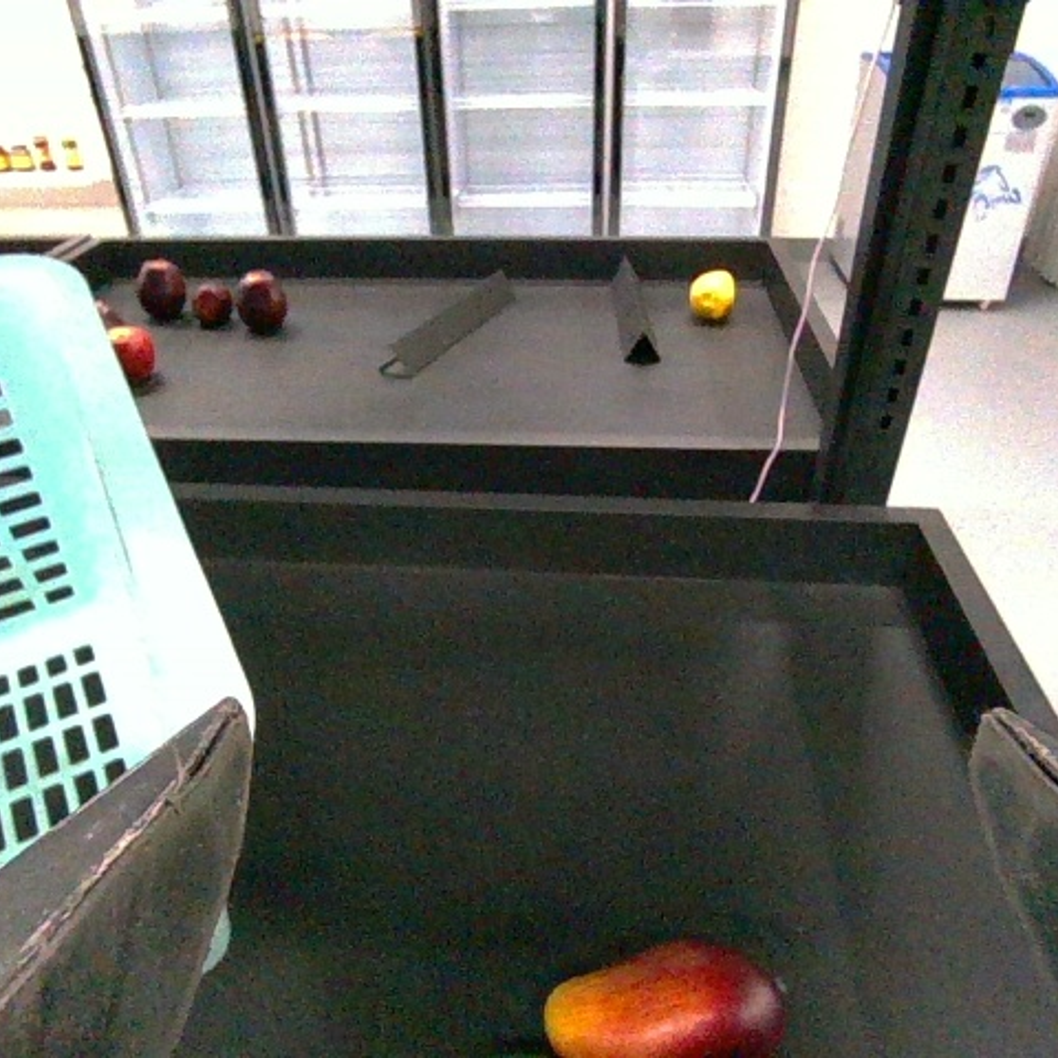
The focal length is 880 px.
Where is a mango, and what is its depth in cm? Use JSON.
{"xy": [666, 1003], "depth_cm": 43.6}
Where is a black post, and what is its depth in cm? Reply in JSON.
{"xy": [913, 243], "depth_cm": 65.1}
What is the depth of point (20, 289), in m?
0.34
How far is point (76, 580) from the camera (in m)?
0.44
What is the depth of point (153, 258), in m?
1.51
